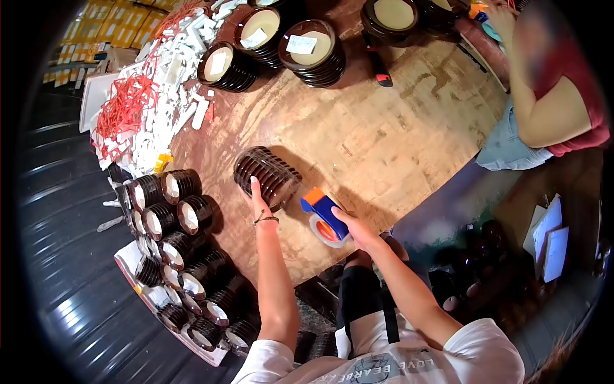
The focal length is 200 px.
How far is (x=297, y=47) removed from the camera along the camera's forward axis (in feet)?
1.237

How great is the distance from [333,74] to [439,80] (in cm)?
34.1

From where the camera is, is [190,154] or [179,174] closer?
[179,174]

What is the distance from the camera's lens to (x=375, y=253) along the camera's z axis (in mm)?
450

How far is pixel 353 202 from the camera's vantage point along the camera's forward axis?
2.012 feet

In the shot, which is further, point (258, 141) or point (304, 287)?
point (304, 287)

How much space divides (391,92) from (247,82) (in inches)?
17.57

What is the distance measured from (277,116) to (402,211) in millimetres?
510

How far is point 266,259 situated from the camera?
445 mm

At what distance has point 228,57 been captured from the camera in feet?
1.408

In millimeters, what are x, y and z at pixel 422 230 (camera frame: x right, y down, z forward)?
(761, 262, 1259)

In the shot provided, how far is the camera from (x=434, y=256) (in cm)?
128.7

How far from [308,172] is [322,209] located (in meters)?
0.175

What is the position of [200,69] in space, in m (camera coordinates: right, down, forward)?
(-0.350, -0.375, 0.426)

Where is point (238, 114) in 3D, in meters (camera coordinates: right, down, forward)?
(-0.285, -0.288, 0.634)

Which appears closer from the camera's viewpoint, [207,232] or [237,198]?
[237,198]

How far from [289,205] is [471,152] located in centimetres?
64.4

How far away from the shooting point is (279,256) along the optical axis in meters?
0.460

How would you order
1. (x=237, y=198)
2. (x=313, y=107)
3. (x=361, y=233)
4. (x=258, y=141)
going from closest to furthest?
(x=361, y=233)
(x=313, y=107)
(x=258, y=141)
(x=237, y=198)

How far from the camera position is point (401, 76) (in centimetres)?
48.0

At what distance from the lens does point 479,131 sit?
45.2cm

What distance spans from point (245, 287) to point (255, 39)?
3.003ft

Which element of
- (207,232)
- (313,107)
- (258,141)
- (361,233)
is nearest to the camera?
(361,233)
